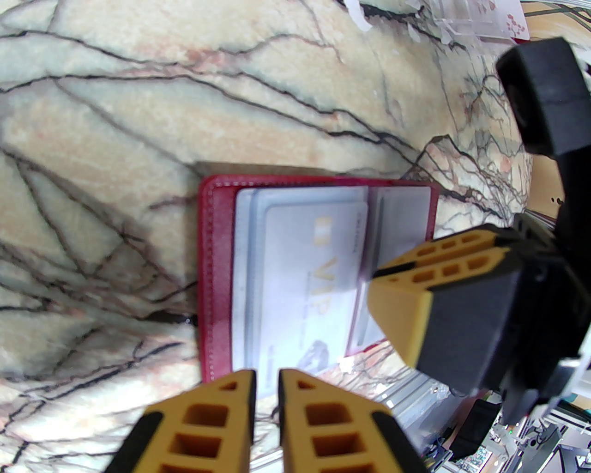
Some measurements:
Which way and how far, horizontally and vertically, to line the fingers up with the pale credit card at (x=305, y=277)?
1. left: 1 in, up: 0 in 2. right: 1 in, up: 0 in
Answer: 2. right: 1 in, up: 0 in
